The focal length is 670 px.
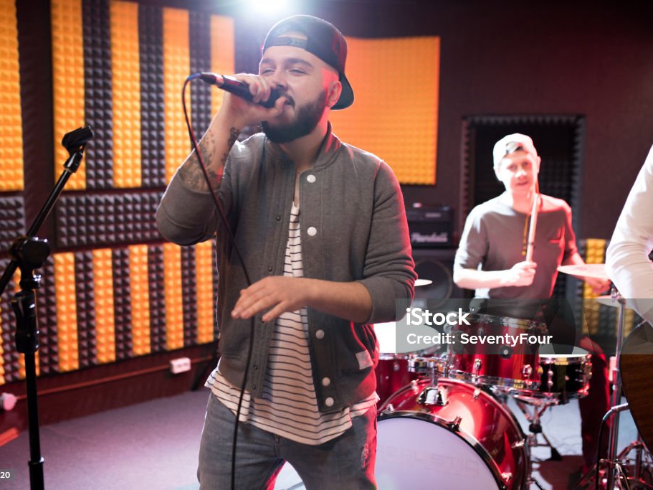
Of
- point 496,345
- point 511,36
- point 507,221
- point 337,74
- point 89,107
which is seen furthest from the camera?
point 511,36

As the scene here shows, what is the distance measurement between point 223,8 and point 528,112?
2.60 meters

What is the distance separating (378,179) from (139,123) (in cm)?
326

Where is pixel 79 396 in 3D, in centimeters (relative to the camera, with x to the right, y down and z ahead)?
(-162, 100, 440)

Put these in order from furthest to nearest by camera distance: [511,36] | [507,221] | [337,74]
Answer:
[511,36] → [507,221] → [337,74]

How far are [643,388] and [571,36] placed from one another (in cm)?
424

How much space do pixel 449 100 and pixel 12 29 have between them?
3365 mm

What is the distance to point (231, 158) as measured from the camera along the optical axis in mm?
1618

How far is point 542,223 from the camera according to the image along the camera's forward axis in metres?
3.64

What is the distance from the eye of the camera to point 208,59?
4763mm

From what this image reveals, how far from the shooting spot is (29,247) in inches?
62.0

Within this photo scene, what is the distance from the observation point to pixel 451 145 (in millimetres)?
5695

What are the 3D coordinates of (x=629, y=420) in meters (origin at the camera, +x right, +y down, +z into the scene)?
(2.07, 1.20, 4.57)

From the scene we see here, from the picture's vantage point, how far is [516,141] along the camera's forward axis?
3.47 meters

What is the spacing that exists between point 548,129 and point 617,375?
3144 millimetres

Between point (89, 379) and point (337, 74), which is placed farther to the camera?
point (89, 379)

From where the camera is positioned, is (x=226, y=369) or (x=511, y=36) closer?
(x=226, y=369)

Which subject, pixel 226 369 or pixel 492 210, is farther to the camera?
pixel 492 210

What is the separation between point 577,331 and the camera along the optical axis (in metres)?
3.04

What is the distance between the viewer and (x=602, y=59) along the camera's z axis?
212 inches

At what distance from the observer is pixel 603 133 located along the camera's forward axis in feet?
18.0

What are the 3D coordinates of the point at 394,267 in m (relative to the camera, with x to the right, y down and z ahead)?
(0.16, 0.05, 1.53)

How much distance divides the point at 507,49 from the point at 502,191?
1184 mm
